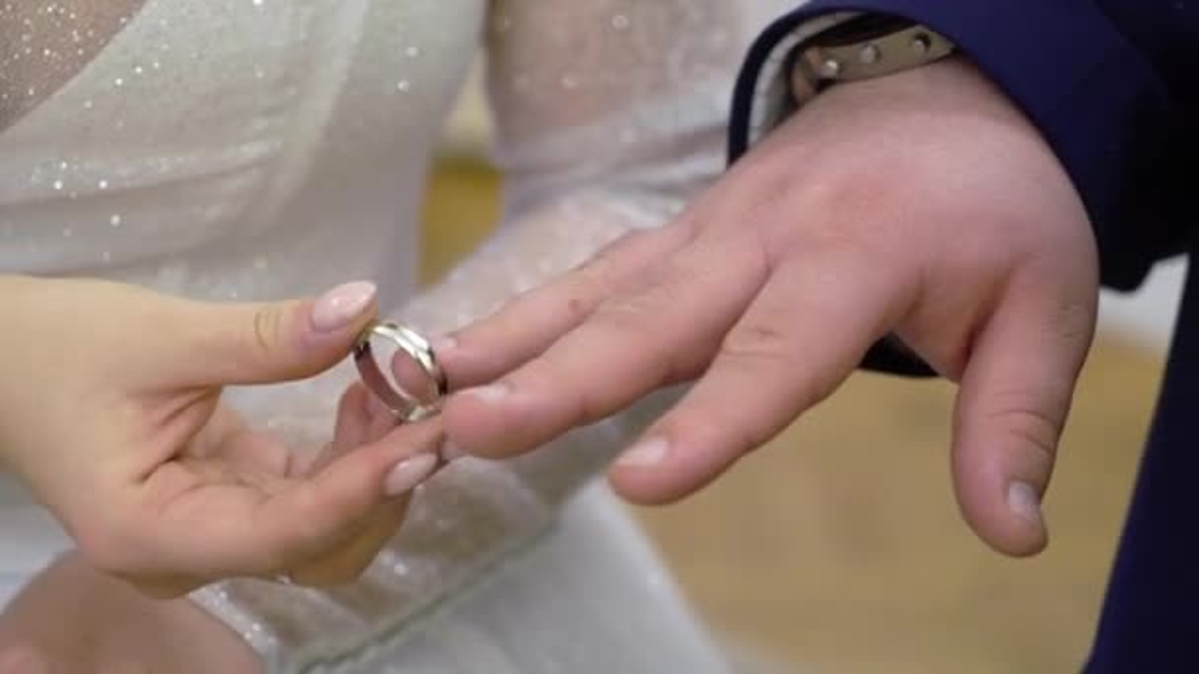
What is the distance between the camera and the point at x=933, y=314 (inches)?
about 23.6in
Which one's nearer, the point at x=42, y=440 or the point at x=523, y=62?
the point at x=42, y=440
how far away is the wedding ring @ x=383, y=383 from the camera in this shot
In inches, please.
about 22.6in
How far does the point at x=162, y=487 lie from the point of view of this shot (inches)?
about 22.2in
